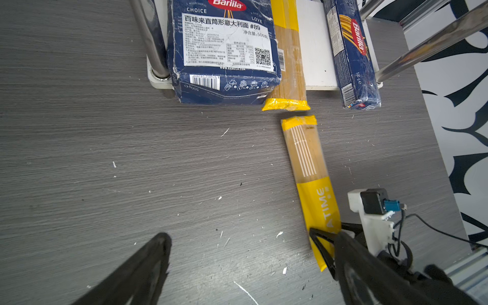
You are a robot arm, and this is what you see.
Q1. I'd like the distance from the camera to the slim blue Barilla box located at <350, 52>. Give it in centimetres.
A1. Somewhere near 34.7cm.

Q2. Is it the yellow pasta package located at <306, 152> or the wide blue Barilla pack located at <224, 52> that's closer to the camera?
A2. That's the wide blue Barilla pack.

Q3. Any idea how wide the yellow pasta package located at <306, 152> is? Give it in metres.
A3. Approximately 0.065m.

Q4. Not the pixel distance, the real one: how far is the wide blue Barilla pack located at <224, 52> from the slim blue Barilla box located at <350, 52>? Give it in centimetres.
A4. About 28.0cm.

